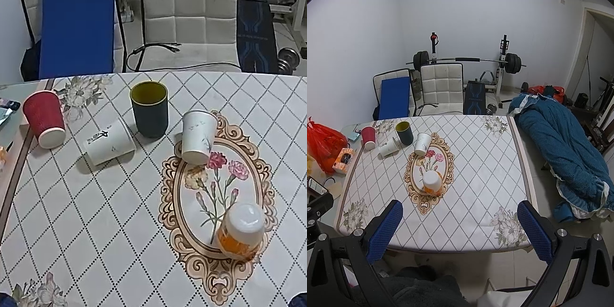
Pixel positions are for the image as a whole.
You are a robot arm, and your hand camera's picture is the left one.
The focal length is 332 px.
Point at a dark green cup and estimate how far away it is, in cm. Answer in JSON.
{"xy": [149, 108], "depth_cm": 58.7}
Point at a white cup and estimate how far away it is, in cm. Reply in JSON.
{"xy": [198, 135], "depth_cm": 59.2}
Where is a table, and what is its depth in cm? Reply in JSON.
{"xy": [94, 263], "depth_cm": 54.3}
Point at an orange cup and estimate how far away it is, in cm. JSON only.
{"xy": [238, 230], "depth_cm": 46.4}
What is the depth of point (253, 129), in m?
0.66
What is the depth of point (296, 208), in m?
0.56
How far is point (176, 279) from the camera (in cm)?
51.9
